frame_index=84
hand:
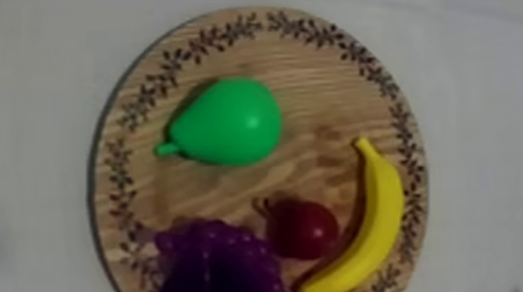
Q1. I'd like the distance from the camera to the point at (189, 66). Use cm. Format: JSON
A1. {"answer_cm": 46.2}

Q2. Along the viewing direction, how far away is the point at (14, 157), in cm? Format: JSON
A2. {"answer_cm": 39.9}

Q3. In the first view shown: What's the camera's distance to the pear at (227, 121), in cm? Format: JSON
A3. {"answer_cm": 41.9}

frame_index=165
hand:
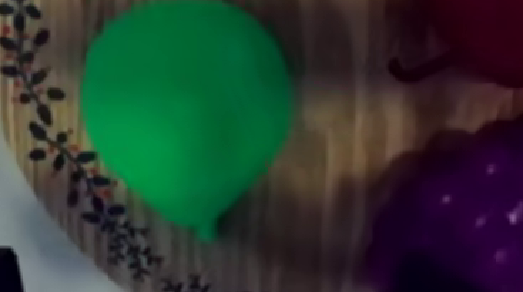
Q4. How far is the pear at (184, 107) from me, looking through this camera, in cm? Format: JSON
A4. {"answer_cm": 16.2}

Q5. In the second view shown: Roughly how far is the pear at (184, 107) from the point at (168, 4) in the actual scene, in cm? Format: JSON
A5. {"answer_cm": 3.3}

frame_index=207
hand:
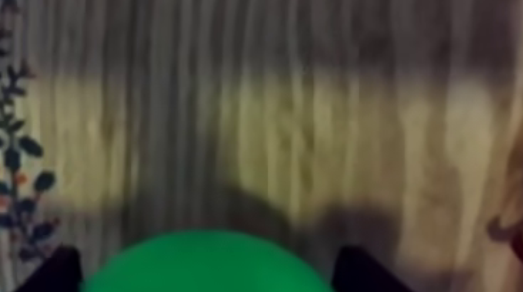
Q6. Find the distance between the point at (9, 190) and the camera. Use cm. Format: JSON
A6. {"answer_cm": 15.6}

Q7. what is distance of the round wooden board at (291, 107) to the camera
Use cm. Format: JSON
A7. {"answer_cm": 15.5}

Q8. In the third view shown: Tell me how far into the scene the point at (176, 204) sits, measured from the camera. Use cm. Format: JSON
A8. {"answer_cm": 16.2}

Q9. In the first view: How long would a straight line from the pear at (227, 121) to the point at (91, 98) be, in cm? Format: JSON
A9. {"answer_cm": 11.4}

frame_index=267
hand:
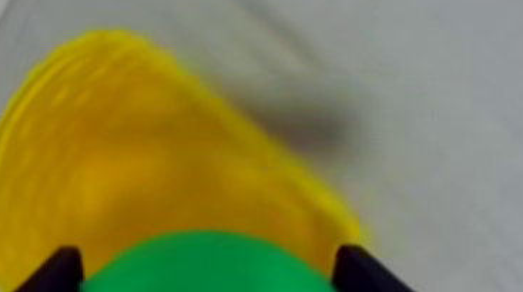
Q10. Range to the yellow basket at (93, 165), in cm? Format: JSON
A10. {"answer_cm": 38.2}

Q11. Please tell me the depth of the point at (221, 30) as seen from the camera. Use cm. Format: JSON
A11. {"answer_cm": 37.7}

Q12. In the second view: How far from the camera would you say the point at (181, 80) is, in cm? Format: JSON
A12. {"answer_cm": 16.1}

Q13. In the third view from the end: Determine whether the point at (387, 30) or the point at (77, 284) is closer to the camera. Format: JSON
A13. {"answer": "point at (387, 30)"}

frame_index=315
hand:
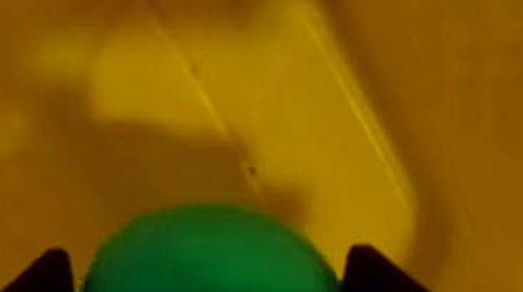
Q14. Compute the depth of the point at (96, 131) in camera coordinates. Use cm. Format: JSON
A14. {"answer_cm": 21.5}

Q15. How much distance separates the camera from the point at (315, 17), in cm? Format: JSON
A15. {"answer_cm": 21.0}

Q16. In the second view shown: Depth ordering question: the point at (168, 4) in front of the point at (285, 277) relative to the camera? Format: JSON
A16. {"answer": true}

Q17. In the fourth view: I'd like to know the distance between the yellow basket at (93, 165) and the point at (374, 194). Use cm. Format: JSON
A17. {"answer_cm": 19.7}

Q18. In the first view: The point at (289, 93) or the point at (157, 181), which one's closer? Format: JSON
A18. {"answer": "point at (157, 181)"}

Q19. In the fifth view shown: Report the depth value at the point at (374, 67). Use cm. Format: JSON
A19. {"answer_cm": 20.6}

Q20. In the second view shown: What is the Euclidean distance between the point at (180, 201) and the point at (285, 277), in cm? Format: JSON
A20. {"answer_cm": 7.8}

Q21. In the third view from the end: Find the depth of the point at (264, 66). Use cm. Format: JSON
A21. {"answer_cm": 15.0}

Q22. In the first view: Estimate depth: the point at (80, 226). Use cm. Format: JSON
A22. {"answer_cm": 41.4}

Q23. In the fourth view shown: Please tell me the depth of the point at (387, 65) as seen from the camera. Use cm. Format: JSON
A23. {"answer_cm": 35.0}

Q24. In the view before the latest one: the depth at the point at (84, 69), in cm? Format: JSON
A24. {"answer_cm": 31.9}

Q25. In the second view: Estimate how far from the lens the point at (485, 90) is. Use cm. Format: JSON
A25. {"answer_cm": 20.9}

